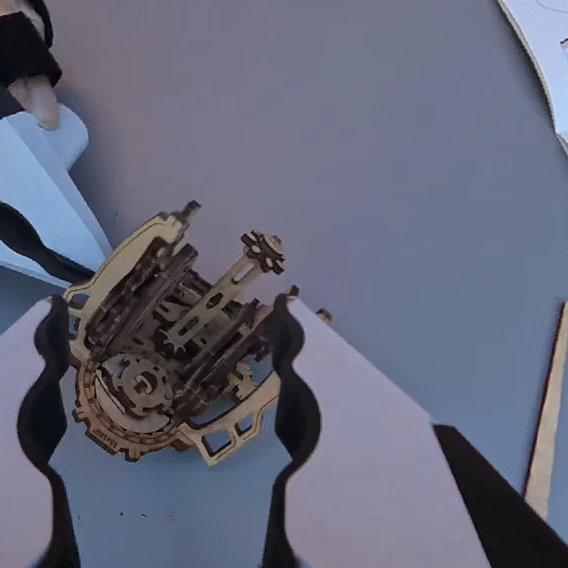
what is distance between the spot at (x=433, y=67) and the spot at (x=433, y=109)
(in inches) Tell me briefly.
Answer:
The distance is about 0.9 in.
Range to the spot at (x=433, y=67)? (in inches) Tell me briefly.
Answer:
I'd estimate 11.7 in.
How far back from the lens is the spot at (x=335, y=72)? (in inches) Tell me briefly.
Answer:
Depth: 11.7 in.
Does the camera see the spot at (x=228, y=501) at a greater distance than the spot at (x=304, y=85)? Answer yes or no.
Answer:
no
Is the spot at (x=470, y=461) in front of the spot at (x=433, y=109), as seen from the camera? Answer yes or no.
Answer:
yes
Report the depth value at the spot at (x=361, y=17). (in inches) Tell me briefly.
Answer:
It's about 12.3 in away.
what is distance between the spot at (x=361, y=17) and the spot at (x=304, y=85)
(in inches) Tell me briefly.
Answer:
Looks like 1.9 in.
